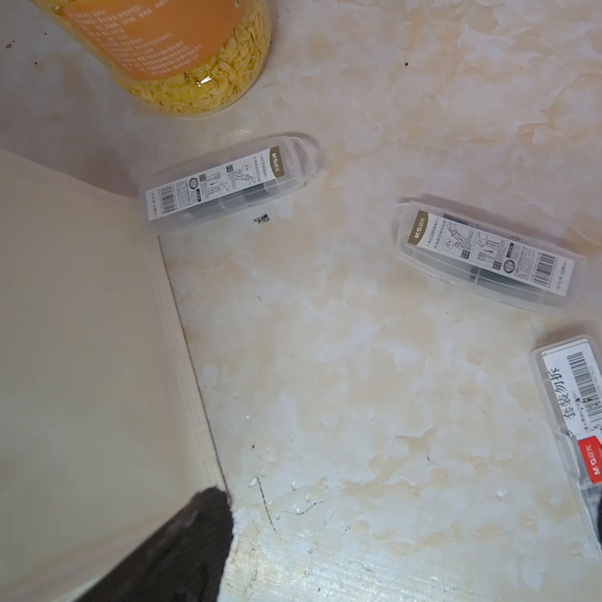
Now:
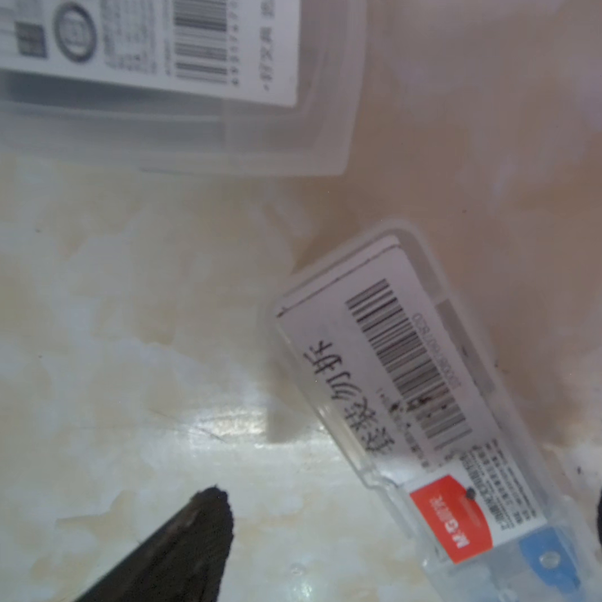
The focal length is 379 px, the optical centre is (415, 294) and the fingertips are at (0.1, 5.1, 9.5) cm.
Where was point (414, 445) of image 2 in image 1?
[583, 418]
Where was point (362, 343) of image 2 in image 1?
[570, 372]
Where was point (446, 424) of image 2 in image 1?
[596, 412]
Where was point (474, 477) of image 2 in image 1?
out of view
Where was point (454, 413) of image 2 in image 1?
[600, 408]
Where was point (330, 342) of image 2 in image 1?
[558, 369]
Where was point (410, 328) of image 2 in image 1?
[588, 371]
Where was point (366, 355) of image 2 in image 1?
[570, 377]
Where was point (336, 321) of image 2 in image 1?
[562, 362]
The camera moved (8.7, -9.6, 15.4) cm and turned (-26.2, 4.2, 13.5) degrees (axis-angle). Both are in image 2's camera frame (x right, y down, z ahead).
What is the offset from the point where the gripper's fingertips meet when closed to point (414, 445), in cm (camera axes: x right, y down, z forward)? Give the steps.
In image 1: (583, 418)
Lens distortion: small
Corrected for the turn = (583, 418) rotated by (26.2, -4.2, -13.5) degrees = (551, 203)
Parallax in y = 203 - 445 = -242 px
Pixels from centre = 203 - 294 = -91 px
Depth = (focal length · move down - pixels from centre · move ahead) / parallax = (379 · (-9.6) - (-91) · 15.4) / (-242) = (-3638.4 - (-1401.4)) / (-242) = -2237 / (-242) = 9.2 cm
Right of the camera ≈ 0.0 cm
Down from the camera ≈ 3.4 cm
From the fingertips = (right, down, depth) - fingertips = (0.0, 3.4, 9.2) - (0.1, 5.1, 9.5) = (-0.1, -1.7, -0.3) cm
If I closed now, would that point be between the fingertips? maybe
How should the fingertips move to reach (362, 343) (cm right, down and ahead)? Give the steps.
In image 1: (570, 372)
Lens distortion: small
Corrected for the turn = (570, 372) rotated by (26.2, -4.2, -13.5) degrees = (536, 161)
Parallax in y = 161 - 343 = -182 px
Pixels from centre = 161 - 294 = -133 px
Depth = (focal length · move down - pixels from centre · move ahead) / parallax = (379 · (-9.6) - (-133) · 15.4) / (-182) = (-3638.4 - (-2048.2)) / (-182) = -1590.2 / (-182) = 8.7 cm
Right of the camera = (x - centre x) · depth / focal length = (362 - 415) · 8.7 / 379 = -1.2 cm
Down from the camera = (y - centre y) · depth / focal length = (343 - 294) · 8.7 / 379 = 1.1 cm
From the fingertips = (right, down, depth) - fingertips = (-1.2, 1.1, 8.7) - (0.1, 5.1, 9.5) = (-1.3, -4.0, -0.8) cm
If I closed now, would that point be between the fingertips? no
